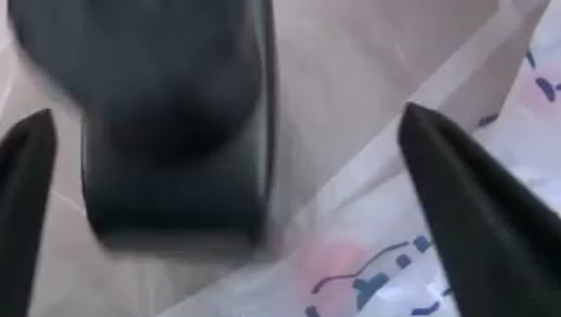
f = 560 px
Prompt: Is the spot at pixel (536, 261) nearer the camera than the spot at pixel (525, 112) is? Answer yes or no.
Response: Yes.

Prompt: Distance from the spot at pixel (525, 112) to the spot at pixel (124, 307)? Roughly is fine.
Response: Approximately 128 millimeters.

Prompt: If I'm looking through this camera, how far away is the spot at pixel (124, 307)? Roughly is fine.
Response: Approximately 181 millimeters.

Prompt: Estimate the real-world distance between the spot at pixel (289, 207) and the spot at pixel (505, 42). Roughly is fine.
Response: Approximately 92 millimeters.

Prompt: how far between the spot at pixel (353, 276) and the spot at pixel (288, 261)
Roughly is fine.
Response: Approximately 21 millimeters.

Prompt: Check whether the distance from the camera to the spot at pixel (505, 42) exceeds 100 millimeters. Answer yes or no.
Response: Yes.

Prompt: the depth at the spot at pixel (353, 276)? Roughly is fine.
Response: Approximately 176 millimeters.

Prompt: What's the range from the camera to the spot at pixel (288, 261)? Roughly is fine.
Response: Approximately 183 millimeters.

